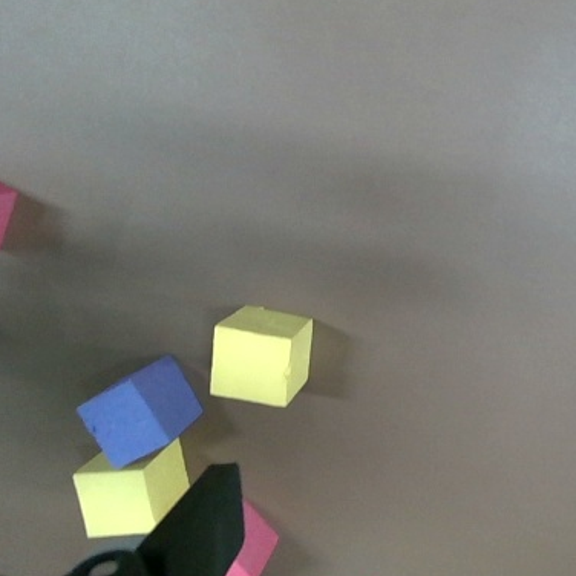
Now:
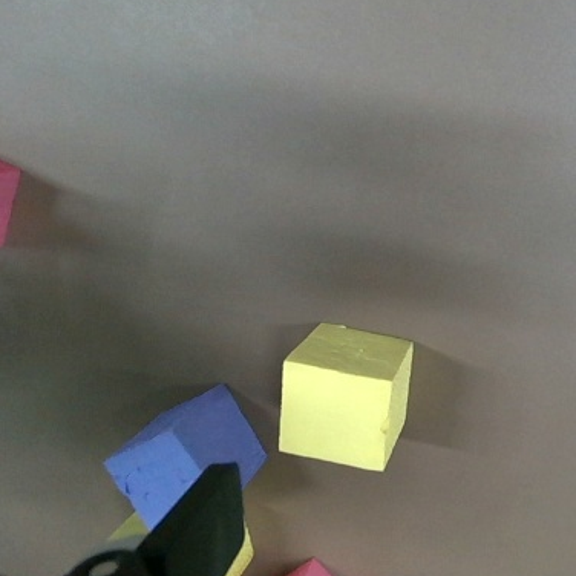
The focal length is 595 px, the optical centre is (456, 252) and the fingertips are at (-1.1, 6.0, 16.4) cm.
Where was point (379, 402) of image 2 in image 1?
[282, 355]
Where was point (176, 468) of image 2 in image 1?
[133, 410]
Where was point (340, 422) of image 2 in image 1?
[255, 371]
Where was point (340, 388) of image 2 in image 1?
[255, 346]
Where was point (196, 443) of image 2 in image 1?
[149, 393]
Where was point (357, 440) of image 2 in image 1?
[267, 384]
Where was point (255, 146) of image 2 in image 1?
[205, 175]
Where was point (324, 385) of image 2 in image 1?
[242, 344]
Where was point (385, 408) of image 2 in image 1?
[286, 359]
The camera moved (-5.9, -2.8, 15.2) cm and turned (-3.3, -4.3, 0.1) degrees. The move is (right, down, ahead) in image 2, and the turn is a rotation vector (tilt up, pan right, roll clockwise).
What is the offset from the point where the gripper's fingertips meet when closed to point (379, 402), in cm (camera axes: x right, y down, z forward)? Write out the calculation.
Match in image 1: (282, 355)
Lens distortion: small
Without the rotation = (282, 355) rotated by (3.3, 4.3, -0.1) degrees = (331, 319)
Parallax in y = 319 - 402 = -83 px
Pixels from centre = 319 - 252 = 67 px
Depth = (focal length * move down - pixels from centre * move ahead) / parallax = (595 * (-2.8) - 67 * 15.2) / (-83) = (-1666 - 1018.4) / (-83) = -2684.4 / (-83) = 32.3 cm
Right of the camera = (x - centre x) * depth / focal length = (379 - 456) * 32.3 / 595 = -4.2 cm
Down from the camera = (y - centre y) * depth / focal length = (402 - 252) * 32.3 / 595 = 8.1 cm
Offset = (right, down, depth) - fingertips = (-4.2, 8.1, 32.3) - (-1.1, 6.0, 16.4) = (-3.1, 2.1, 15.9) cm
Between the fingers? no
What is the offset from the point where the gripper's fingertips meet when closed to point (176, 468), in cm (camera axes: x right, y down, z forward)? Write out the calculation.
Match in image 1: (133, 410)
Lens distortion: small
Without the rotation = (133, 410) rotated by (3.3, 4.3, -0.1) degrees = (193, 369)
Parallax in y = 369 - 468 = -99 px
Pixels from centre = 369 - 252 = 117 px
Depth = (focal length * move down - pixels from centre * move ahead) / parallax = (595 * (-2.8) - 117 * 15.2) / (-99) = (-1666 - 1778.4) / (-99) = -3444.4 / (-99) = 34.8 cm
Right of the camera ≈ -16.5 cm
Down from the camera ≈ 12.8 cm
Offset = (right, down, depth) - fingertips = (-16.5, 12.8, 34.8) - (-1.1, 6.0, 16.4) = (-15.4, 6.8, 18.4) cm
Between the fingers? no
